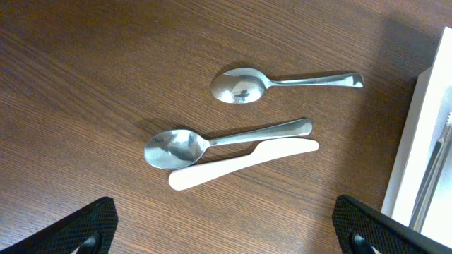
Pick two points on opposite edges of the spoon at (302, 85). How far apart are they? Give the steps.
Real span ≈ 19.0 cm
Edge pixels: (211, 85), (362, 85)
Apparent span = 362 − 211 = 151 px
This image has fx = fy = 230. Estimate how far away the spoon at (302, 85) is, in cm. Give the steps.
Depth = focal length × real span / apparent span = 230 × 19.0 / 151 = 28.9 cm
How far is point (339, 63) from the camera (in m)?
0.289
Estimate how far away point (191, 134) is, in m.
0.252
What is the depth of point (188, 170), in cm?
25.1
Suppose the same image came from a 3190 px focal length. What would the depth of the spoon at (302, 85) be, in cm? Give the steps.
Depth = focal length × real span / apparent span = 3190 × 19.0 / 151 = 401.4 cm
